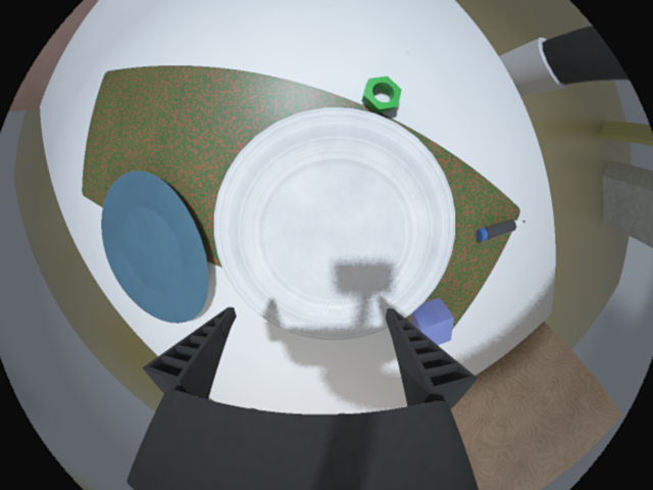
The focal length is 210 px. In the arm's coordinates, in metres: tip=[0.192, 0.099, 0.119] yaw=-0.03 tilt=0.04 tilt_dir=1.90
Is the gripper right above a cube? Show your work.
Cube: at (434, 321)
Where the gripper would land: (315, 262)
Error right in the image ≈ 0.136 m
Error up in the image ≈ -0.061 m
Image right, in the arm's axes = (cos(yaw), sin(yaw)) = (cos(-0.03), sin(-0.03)) = (1.000, -0.030)
Image up, in the arm's axes = (-sin(yaw), cos(yaw)) = (0.030, 1.000)
Move = error right × image right + error up × image up = 0.136 × (1.000, -0.030) + (-0.061) × (0.030, 1.000) = (0.134, -0.065) m
New position = tip + move = (0.192, 0.099) + (0.134, -0.065) = (0.326, 0.034) m
Length of the move = √(0.134² + (-0.065)²) = 0.149 m
Lined up (within 0.02 m)? 0.149 ≥ 0.02, so no
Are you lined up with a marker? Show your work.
Marker: at (498, 230)
Where the gripper would land: (315, 262)
Error right in the image ≈ 0.217 m
Error up in the image ≈ 0.044 m
Image right, in the arm's axes = (cos(yaw), sin(yaw)) = (cos(-0.03), sin(-0.03)) = (1.000, -0.030)
Image up, in the arm's axes = (-sin(yaw), cos(yaw)) = (0.030, 1.000)
Move = error right × image right + error up × image up = 0.217 × (1.000, -0.030) + 0.044 × (0.030, 1.000) = (0.218, 0.037) m
New position = tip + move = (0.192, 0.099) + (0.218, 0.037) = (0.410, 0.136) m
Length of the move = √(0.218² + 0.037²) = 0.221 m
Lined up (within 0.02 m)? 0.221 ≥ 0.02, so no
